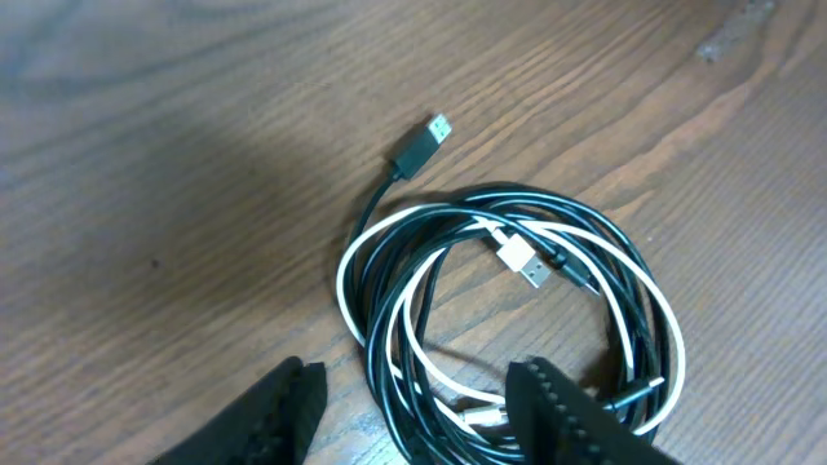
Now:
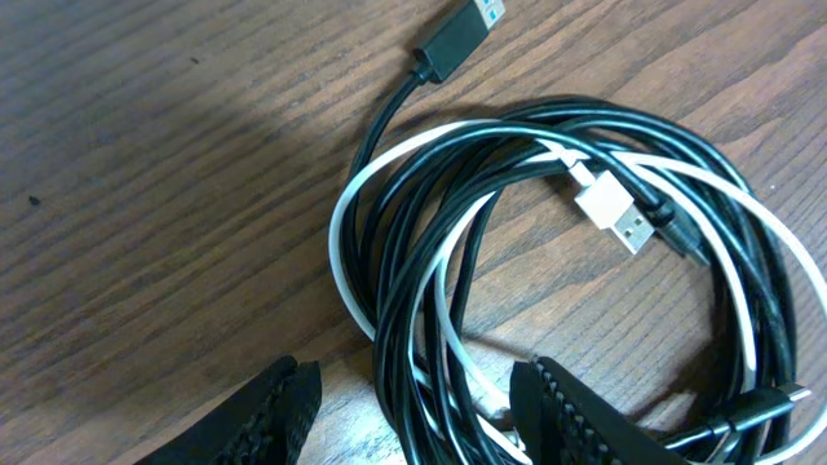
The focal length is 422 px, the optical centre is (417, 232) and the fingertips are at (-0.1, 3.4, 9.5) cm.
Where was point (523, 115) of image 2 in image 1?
[463, 198]
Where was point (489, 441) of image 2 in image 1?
[443, 416]
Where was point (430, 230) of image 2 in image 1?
[400, 275]
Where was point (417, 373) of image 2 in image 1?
[394, 370]
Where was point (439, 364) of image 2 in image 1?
[408, 363]
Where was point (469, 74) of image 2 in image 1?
[428, 171]
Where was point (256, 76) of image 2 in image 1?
[289, 180]
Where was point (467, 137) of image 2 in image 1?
[423, 216]
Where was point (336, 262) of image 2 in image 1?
[341, 298]
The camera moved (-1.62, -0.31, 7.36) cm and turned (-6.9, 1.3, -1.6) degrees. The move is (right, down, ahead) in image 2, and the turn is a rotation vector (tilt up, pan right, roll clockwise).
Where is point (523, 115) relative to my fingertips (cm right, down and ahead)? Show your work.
In image 1: (463, 198)
Lens distortion: small
Corrected for the turn = (463, 198) rotated by (6.9, -1.3, 1.6) degrees = (456, 147)
Parallax in x = 456 - 523 = -67 px
Pixels from centre = 456 - 417 = 39 px
Depth = (focal length * move right - pixels from centre * move ahead) / parallax = (422 * (-1.62) - 39 * 7.36) / (-67) = (-683.64 - 287.04) / (-67) = -970.68 / (-67) = 14.5 cm
Right of the camera = (x - centre x) * depth / focal length = (523 - 417) * 14.5 / 422 = 3.6 cm
Down from the camera = (y - centre y) * depth / focal length = (115 - 232) * 14.5 / 422 = -4.0 cm
Offset = (right, down, depth) - fingertips = (3.6, -4.0, 14.5) - (-0.1, 3.4, 9.5) = (3.7, -7.4, 5.0) cm
Would the fingertips close on that exact spot? no
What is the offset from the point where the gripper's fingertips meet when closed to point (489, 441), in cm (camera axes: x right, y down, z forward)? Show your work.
In image 1: (443, 416)
Lens distortion: small
Corrected for the turn = (443, 416) rotated by (6.9, -1.3, 1.6) degrees = (428, 359)
Parallax in y = 359 - 441 = -82 px
Pixels from centre = 359 - 232 = 127 px
Depth = (focal length * move down - pixels from centre * move ahead) / parallax = (422 * (-0.31) - 127 * 7.36) / (-82) = (-130.82 - 934.72) / (-82) = -1065.54 / (-82) = 13.0 cm
Right of the camera = (x - centre x) * depth / focal length = (489 - 417) * 13.0 / 422 = 2.2 cm
Down from the camera = (y - centre y) * depth / focal length = (441 - 232) * 13.0 / 422 = 6.4 cm
Offset = (right, down, depth) - fingertips = (2.2, 6.4, 13.0) - (-0.1, 3.4, 9.5) = (2.3, 3.0, 3.5) cm
Would the fingertips close on that exact spot? no
